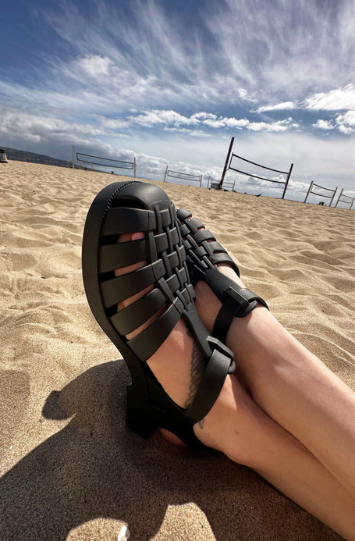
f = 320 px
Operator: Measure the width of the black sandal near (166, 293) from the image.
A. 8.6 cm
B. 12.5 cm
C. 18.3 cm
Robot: A.
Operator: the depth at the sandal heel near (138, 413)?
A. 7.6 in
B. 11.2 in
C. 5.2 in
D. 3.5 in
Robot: B.
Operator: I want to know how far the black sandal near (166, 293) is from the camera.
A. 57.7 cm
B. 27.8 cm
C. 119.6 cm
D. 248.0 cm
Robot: B.
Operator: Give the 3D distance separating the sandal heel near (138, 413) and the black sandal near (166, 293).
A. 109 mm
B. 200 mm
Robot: A.
